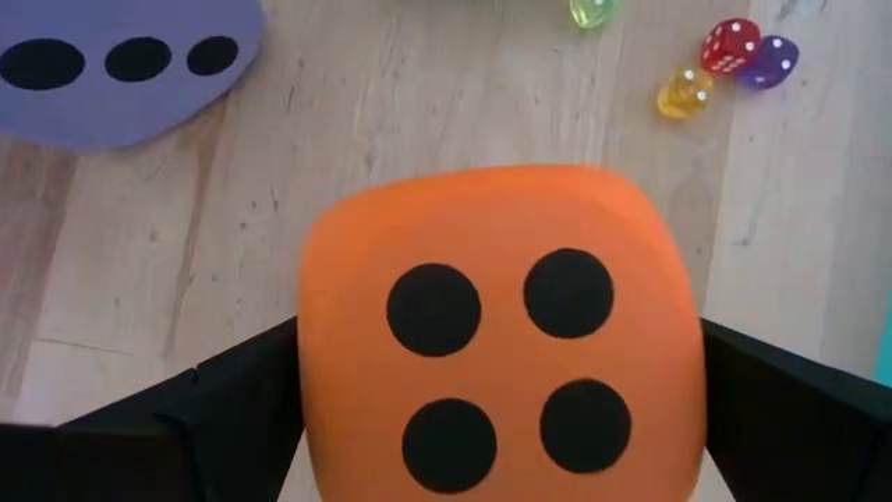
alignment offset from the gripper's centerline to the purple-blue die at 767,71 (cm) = 10.6 right, then 6.0 up
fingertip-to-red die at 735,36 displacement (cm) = 9.3 right, then 7.2 up, then 8.3 forward
